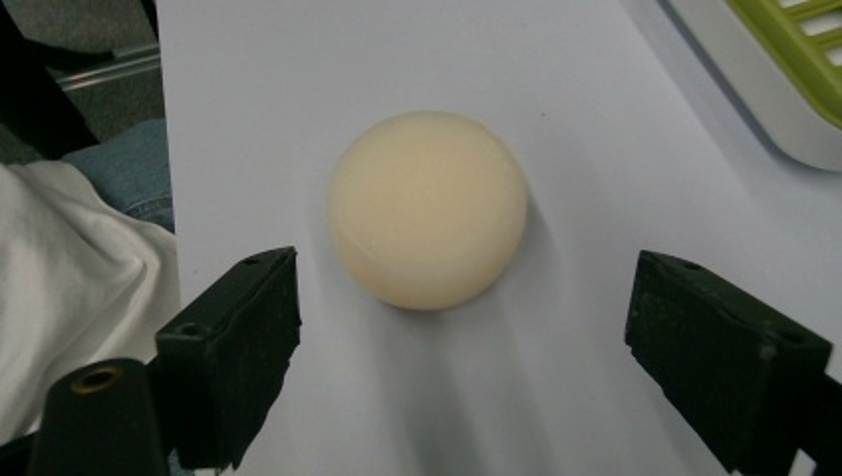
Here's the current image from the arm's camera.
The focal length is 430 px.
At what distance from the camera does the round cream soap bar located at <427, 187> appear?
Approximately 13.2 cm.

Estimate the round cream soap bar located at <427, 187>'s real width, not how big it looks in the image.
Approximately 6.2 cm.

